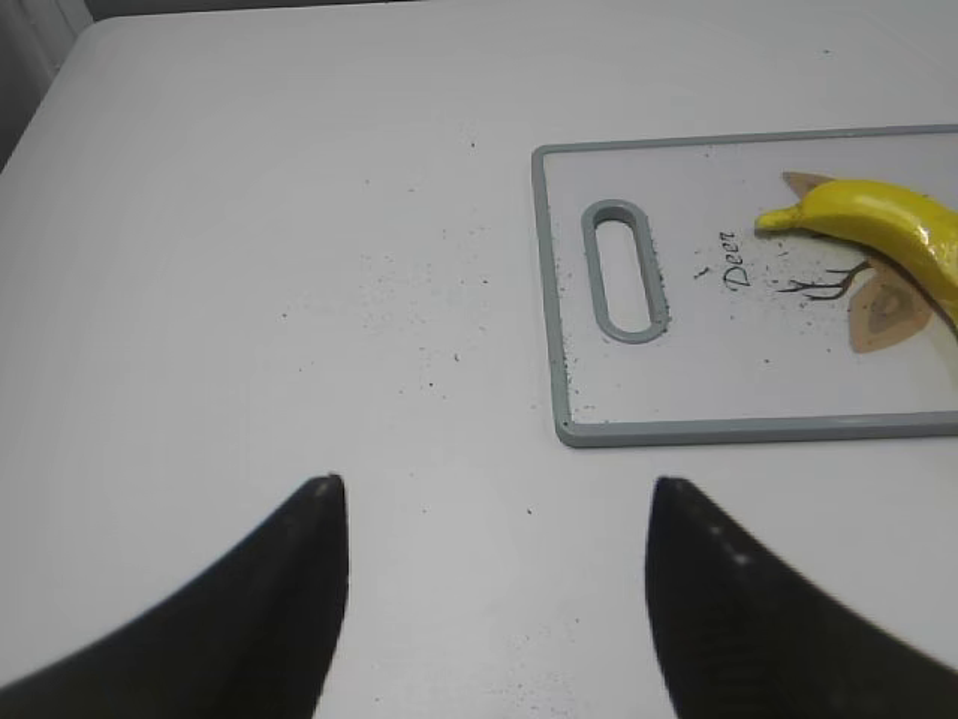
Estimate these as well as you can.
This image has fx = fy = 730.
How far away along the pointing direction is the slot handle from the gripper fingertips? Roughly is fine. 32 cm.
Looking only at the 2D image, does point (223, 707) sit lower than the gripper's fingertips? Yes.
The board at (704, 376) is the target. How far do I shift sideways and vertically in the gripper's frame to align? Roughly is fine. Right: 11 cm, down: 8 cm.
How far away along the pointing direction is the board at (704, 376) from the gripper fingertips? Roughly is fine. 25 cm.
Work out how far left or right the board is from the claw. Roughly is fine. Right: 11 cm.
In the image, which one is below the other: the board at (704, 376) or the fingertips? The fingertips.
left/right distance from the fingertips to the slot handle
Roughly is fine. Right: 8 cm.
